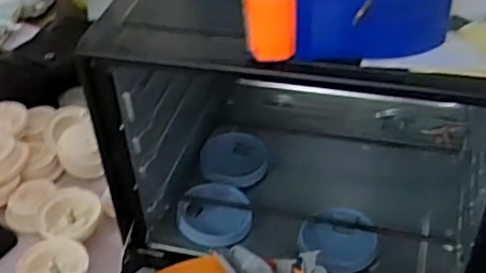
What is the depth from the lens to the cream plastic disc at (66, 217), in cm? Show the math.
Edges: (38, 215), (102, 215)
Physical size parallel to the image plane ~ 7.7 cm
Size in the image = 102 - 38 = 64 px
Focal length ~ 640 px
Depth = focal length * physical size / size in the image = 640 * 7.7 / 64 = 77.0 cm
